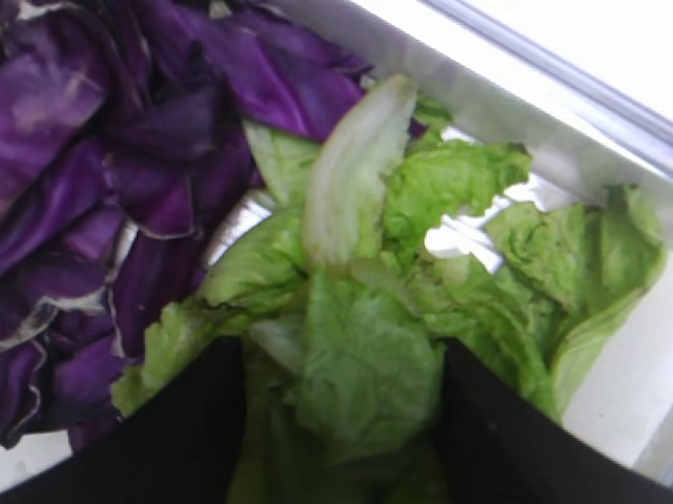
(1) Which sits in front relative to the camera, the spot at (584, 114) or the spot at (22, 355)?
Solution: The spot at (584, 114)
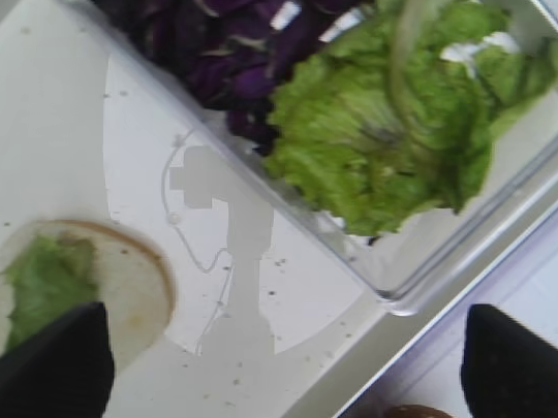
(2) Which sits in front relative to the camera, the spot at (359, 315) or the spot at (304, 103)?
Solution: The spot at (304, 103)
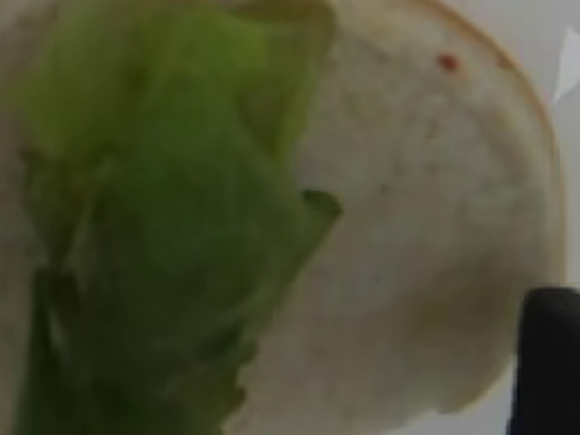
(3) Which sits in front relative to the camera, the spot at (113, 84) or the spot at (511, 180)?
Solution: The spot at (113, 84)
